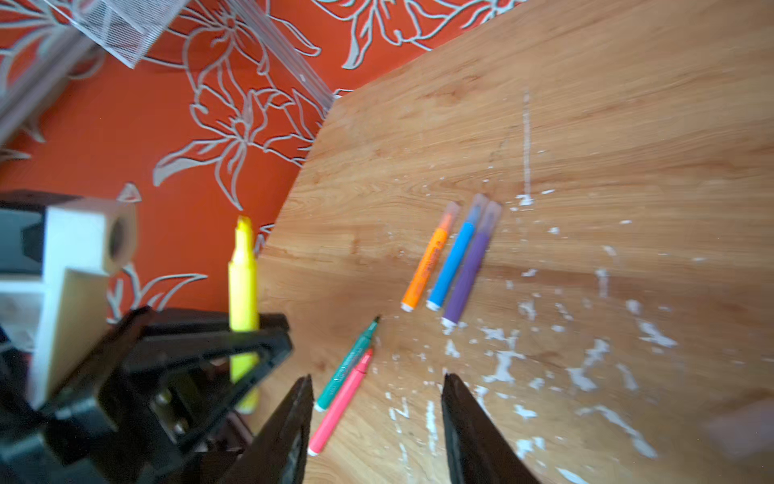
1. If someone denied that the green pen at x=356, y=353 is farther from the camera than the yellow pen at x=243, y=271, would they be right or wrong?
wrong
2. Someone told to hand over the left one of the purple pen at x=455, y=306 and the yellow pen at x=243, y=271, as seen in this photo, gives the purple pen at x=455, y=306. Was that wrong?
yes
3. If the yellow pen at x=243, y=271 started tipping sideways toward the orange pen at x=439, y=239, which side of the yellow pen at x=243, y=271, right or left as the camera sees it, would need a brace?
right
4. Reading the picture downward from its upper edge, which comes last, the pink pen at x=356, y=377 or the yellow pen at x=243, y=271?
the pink pen
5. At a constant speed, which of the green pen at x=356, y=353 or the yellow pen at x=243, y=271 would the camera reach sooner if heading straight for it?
the yellow pen
